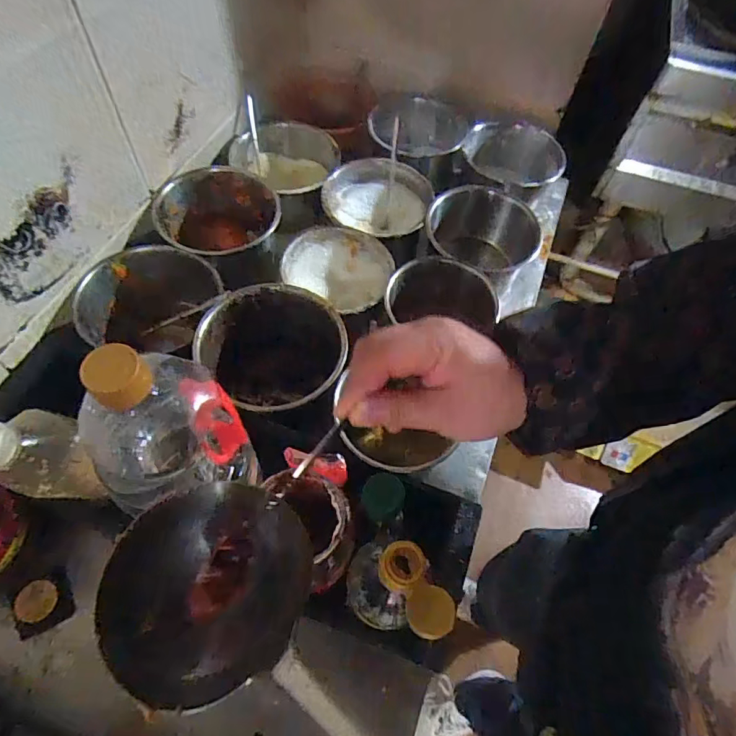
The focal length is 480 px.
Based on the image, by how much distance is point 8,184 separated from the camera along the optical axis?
430 mm

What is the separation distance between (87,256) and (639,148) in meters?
1.230

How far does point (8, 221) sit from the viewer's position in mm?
443

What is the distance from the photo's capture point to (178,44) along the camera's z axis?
1.902ft

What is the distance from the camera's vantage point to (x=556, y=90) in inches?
50.26

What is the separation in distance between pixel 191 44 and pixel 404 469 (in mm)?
572

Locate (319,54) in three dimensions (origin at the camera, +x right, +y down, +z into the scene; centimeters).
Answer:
(-9.1, -59.6, 91.9)

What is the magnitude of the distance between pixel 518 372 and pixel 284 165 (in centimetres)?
62.3

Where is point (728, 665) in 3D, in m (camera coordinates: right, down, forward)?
(0.154, 0.127, 0.208)

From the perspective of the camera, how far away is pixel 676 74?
1019mm

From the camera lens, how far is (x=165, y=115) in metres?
0.589

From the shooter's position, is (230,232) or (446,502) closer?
(446,502)

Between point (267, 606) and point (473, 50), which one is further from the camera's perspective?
point (473, 50)

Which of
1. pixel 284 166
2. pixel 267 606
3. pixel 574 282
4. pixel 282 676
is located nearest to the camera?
pixel 282 676

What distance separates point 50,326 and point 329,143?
477mm

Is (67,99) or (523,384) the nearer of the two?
(523,384)

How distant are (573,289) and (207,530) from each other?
1.654 meters

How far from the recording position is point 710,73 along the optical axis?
1002 mm

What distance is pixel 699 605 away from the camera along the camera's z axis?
0.752ft

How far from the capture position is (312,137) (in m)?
0.751

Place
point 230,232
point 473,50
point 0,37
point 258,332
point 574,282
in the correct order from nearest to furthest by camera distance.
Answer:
point 0,37 < point 258,332 < point 230,232 < point 473,50 < point 574,282

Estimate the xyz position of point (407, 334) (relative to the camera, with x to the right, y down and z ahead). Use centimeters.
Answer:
(2.4, -2.0, 29.4)

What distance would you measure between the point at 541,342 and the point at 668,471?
7.02 inches
